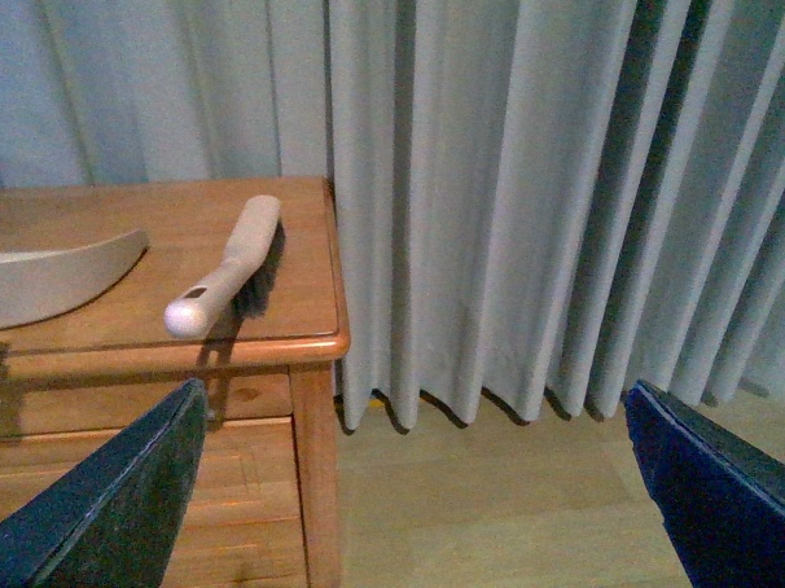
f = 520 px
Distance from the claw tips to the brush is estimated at 252 millimeters.
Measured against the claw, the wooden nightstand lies left.
